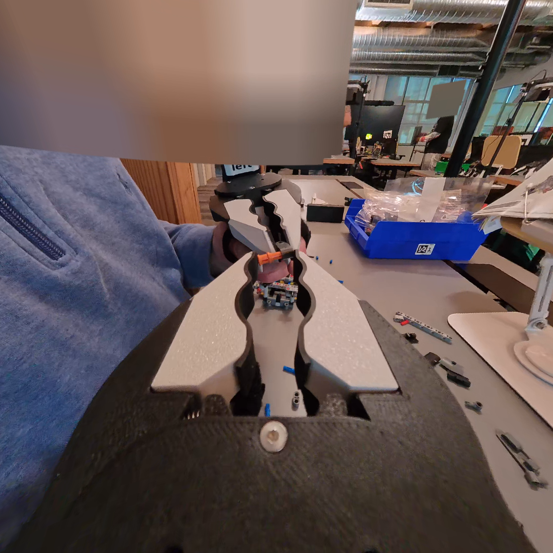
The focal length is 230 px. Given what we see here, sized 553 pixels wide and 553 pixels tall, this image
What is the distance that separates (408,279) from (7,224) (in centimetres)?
59.3

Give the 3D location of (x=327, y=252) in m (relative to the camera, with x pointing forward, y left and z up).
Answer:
(0.623, -0.136, 0.065)

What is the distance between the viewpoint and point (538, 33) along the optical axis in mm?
4618

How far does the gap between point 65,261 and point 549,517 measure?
45.2 centimetres

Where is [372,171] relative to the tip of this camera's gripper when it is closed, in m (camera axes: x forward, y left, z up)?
(4.323, -1.847, 2.005)

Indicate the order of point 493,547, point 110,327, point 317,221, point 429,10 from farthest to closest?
1. point 429,10
2. point 317,221
3. point 110,327
4. point 493,547

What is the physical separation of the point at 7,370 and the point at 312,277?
0.628 ft

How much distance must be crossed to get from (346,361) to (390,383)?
1.2cm

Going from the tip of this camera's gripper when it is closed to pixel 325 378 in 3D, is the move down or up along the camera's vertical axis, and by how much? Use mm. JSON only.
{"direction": "down", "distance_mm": 45}

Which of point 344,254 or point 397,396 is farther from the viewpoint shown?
point 344,254

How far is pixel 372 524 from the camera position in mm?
39

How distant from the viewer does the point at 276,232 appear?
0.685 feet

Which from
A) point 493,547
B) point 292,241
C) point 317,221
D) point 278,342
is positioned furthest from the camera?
point 317,221

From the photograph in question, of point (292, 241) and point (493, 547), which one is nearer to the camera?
point (493, 547)

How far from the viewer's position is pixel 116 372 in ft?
0.22

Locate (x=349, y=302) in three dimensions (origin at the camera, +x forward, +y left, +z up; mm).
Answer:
(93, -29, -10)

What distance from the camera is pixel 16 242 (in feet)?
0.53

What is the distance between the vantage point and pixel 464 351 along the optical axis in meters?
0.34

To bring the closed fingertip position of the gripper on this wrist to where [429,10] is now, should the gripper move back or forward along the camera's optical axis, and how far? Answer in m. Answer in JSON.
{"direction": "forward", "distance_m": 3.243}

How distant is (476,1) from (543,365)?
5.60m

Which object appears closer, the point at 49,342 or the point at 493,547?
the point at 493,547

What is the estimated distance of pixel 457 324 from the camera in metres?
0.39

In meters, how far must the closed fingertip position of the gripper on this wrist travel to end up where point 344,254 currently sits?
0.50

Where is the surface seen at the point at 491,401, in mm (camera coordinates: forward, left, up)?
(280, -259, -150)

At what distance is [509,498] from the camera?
0.20 m

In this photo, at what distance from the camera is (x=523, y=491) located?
209 mm

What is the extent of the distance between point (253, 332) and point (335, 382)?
1.018 feet
